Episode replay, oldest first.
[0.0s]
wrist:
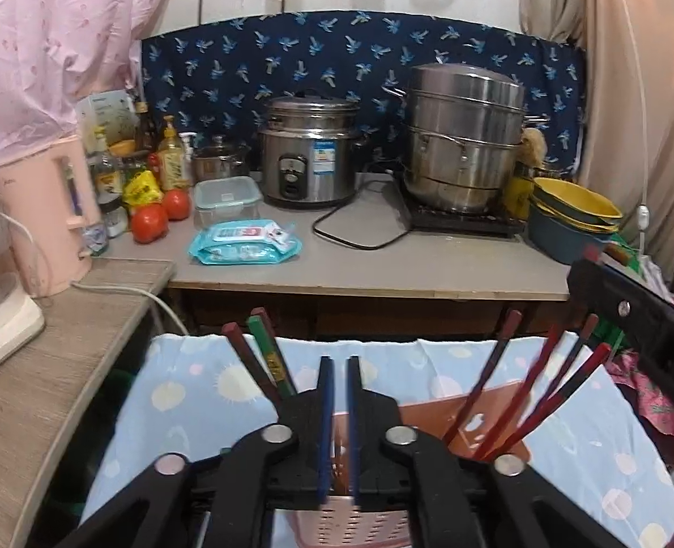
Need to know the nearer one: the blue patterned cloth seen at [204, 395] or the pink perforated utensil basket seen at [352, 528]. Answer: pink perforated utensil basket
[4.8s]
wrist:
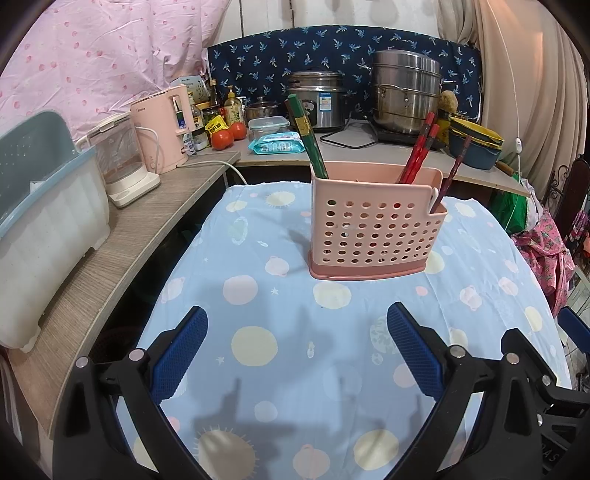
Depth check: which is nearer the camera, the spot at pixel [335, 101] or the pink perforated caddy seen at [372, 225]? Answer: pink perforated caddy seen at [372, 225]
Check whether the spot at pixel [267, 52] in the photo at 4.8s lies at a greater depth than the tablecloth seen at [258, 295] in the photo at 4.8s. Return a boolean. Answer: True
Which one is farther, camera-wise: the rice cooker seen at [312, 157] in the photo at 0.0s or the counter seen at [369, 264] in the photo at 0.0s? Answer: rice cooker
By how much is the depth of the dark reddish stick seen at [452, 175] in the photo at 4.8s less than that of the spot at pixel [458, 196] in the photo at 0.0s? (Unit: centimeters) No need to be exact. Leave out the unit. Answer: 46
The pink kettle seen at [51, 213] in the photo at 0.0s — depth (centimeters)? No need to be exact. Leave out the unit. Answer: 42
